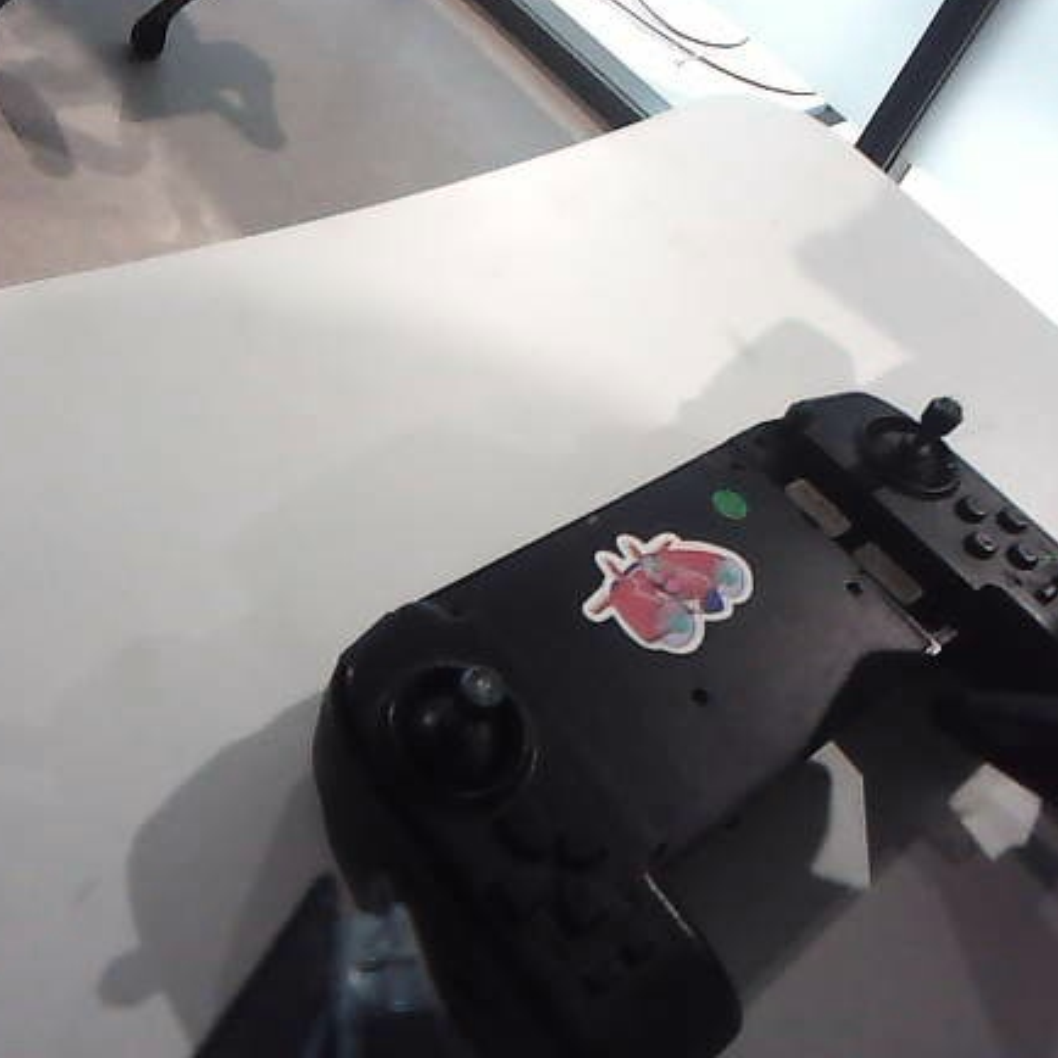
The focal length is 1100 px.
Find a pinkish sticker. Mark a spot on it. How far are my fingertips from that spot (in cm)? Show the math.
Where the fingertips would meet: pixel (346, 919), depth ≈ 9.5 cm
Pinkish sticker: pixel (664, 588), depth ≈ 29.9 cm
Forward = object depth − fingertip depth = 29.9 − 9.5 = 20.4 cm
Right of the fingertips ≈ 6.6 cm
Down from the fingertips ≈ -0.7 cm
Distance = √(forward² + right² + down²) = √(20.4² + 6.6² + (-0.7)²) = 21.5 cm
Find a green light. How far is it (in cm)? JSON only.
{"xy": [730, 503], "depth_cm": 32.6}
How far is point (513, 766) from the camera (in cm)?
23.8
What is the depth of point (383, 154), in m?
1.696
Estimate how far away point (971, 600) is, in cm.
31.4
